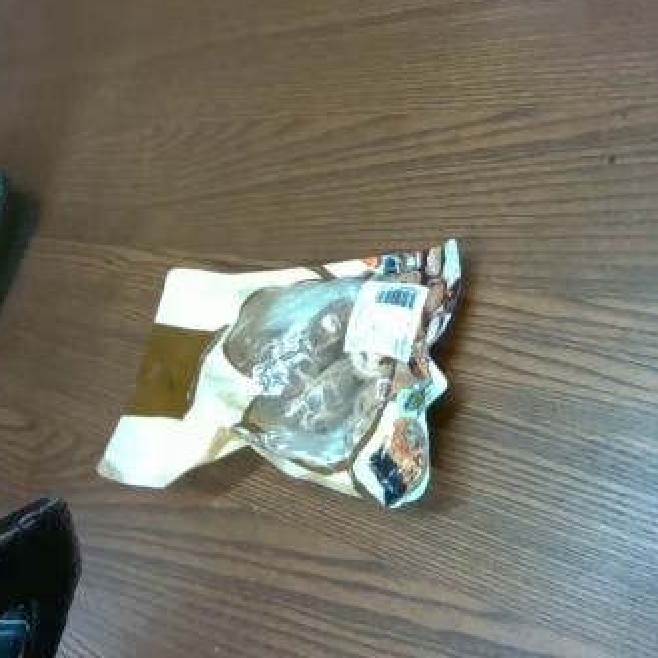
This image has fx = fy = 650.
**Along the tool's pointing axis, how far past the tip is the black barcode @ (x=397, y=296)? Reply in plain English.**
265 millimetres forward.

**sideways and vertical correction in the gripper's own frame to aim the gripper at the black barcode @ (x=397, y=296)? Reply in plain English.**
It's 6 millimetres right and 83 millimetres down.

